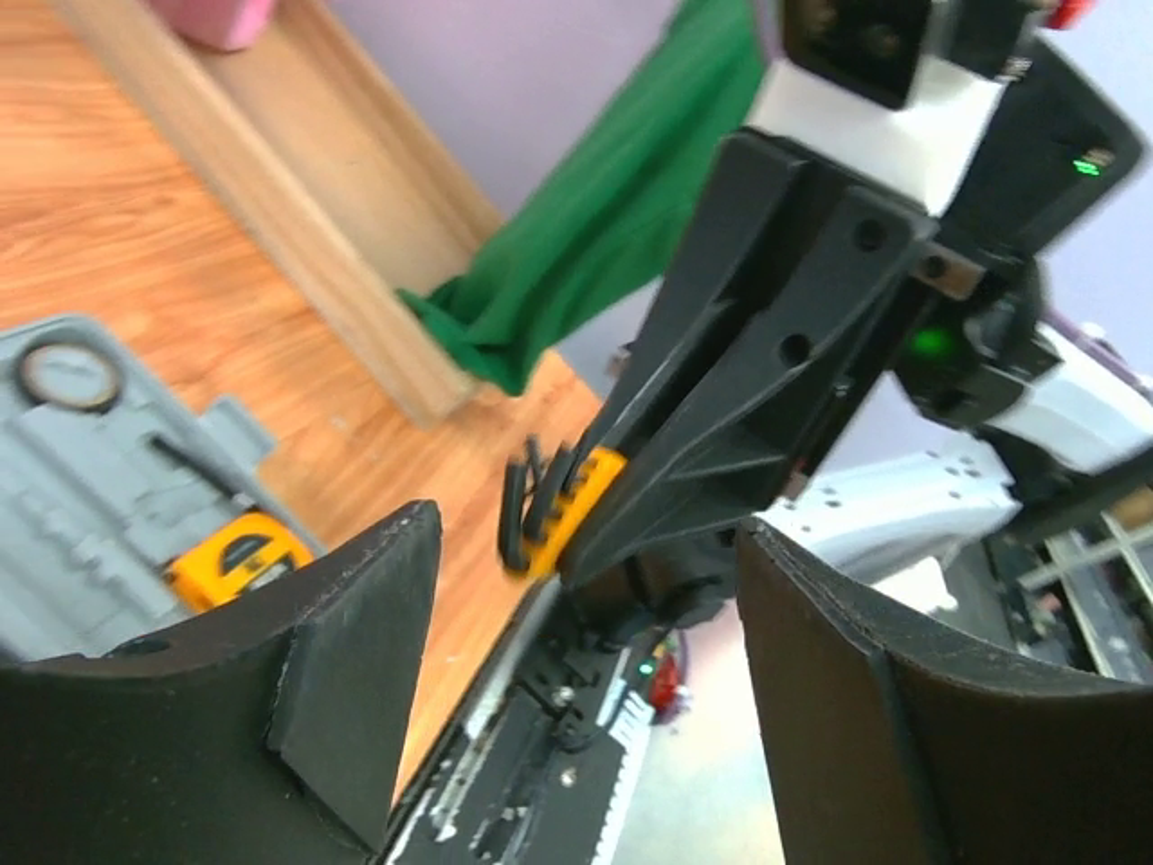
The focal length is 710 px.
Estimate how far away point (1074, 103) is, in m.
0.21
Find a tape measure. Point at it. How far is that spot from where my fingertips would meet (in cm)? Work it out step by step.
Where the fingertips would meet: pixel (584, 526), depth ≈ 14.9 cm
Tape measure: pixel (254, 550), depth ≈ 35.7 cm
Forward = object depth − fingertip depth = 35.7 − 14.9 = 20.8 cm
Right of the fingertips ≈ -16.9 cm
Down from the fingertips ≈ 3.9 cm
Distance = √(forward² + right² + down²) = √(20.8² + (-16.9)² + 3.9²) = 27.1 cm
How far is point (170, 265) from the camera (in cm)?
44.8
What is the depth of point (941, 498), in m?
0.47
